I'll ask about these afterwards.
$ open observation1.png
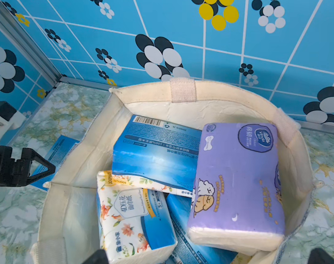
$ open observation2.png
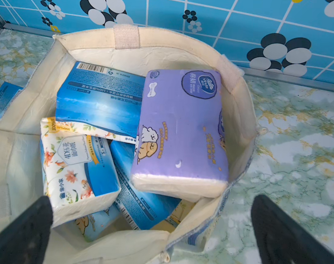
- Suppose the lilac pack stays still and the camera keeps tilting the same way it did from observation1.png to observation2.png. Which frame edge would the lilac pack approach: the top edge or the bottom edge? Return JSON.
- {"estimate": "the top edge"}
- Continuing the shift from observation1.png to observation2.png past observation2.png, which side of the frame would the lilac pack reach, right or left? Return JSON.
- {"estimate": "left"}
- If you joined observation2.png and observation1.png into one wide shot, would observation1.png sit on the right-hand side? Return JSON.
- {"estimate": "no"}
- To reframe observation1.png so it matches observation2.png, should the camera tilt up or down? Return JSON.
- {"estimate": "down"}
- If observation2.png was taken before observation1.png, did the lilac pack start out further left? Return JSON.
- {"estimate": "yes"}
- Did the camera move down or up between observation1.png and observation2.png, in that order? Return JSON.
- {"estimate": "down"}
